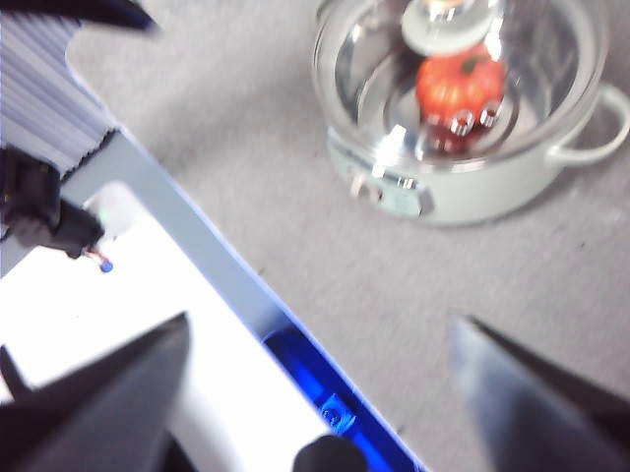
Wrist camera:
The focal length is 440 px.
camera range to the surface at (370, 240)	48.2 centimeters
the lid at (551, 60) camera depth	41.6 centimeters
direct distance the lid at (551, 60)–the surface at (537, 333)	25.5 centimeters
distance camera to the surface at (18, 66)	132.5 centimeters
depth reading for the surface at (580, 299)	41.1 centimeters
the surface at (569, 270) vs the surface at (210, 121) nearer	the surface at (569, 270)
the surface at (377, 184) z-depth	39.1 centimeters
